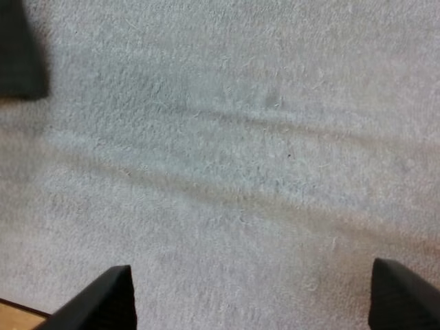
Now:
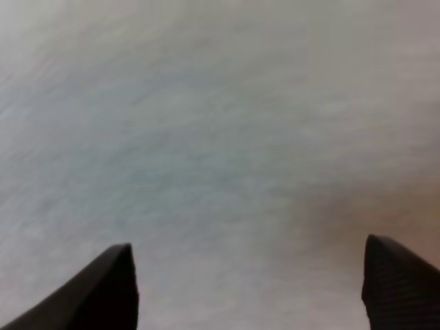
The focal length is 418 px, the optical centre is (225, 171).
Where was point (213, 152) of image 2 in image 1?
out of view
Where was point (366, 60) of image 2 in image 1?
out of view
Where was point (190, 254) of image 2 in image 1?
[346, 17]
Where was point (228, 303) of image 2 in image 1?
[372, 65]
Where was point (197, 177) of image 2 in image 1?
out of view
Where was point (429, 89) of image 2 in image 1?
out of view
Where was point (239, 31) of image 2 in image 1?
out of view
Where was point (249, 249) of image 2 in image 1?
[406, 21]
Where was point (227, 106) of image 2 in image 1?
out of view
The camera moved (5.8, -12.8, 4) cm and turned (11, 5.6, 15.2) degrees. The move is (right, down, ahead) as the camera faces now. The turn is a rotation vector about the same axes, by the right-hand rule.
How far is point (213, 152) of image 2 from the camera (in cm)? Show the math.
In image 1: out of view, so can't triangulate
Depth ≈ 31.6 cm
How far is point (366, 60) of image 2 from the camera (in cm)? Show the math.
In image 1: out of view, so can't triangulate
Depth ≈ 31.5 cm
